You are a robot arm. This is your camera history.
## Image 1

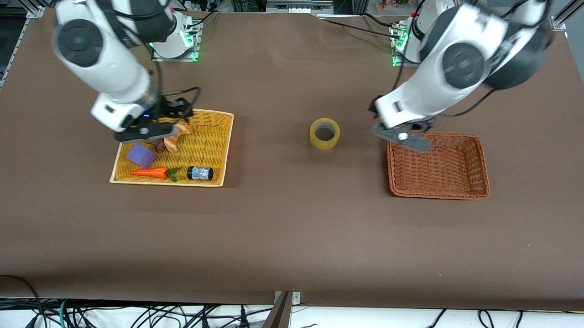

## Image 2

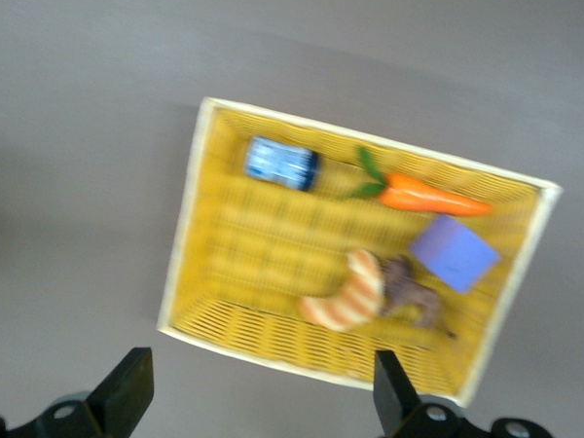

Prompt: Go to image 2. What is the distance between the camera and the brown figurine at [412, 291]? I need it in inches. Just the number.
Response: 18

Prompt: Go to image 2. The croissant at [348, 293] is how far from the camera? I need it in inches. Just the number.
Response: 18

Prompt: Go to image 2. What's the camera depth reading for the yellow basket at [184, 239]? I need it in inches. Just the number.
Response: 16

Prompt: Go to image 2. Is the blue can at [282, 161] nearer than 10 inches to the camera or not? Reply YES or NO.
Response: NO

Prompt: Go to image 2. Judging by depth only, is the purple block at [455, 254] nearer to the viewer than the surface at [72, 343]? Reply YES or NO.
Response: YES

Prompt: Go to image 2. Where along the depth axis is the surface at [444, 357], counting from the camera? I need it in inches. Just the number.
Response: 19

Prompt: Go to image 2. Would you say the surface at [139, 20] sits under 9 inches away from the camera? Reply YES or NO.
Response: NO

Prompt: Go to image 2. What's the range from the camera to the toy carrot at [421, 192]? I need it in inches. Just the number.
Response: 17

